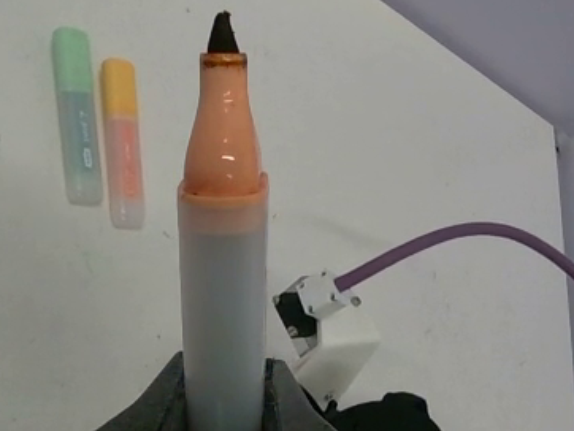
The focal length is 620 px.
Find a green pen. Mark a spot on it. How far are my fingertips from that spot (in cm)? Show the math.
Where the fingertips would meet: pixel (234, 369), depth ≈ 14.9 cm
Green pen: pixel (68, 45), depth ≈ 41.1 cm
Forward = object depth - fingertip depth = 41.1 - 14.9 = 26.2 cm
Right of the fingertips ≈ -12.1 cm
Down from the fingertips ≈ -18.5 cm
Straight-line distance = sqrt(forward^2 + right^2 + down^2) = sqrt(26.2^2 + (-12.1)^2 + (-18.5)^2) = 34.3 cm
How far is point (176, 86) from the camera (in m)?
0.48
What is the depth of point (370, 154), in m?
0.61
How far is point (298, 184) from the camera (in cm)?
54.6
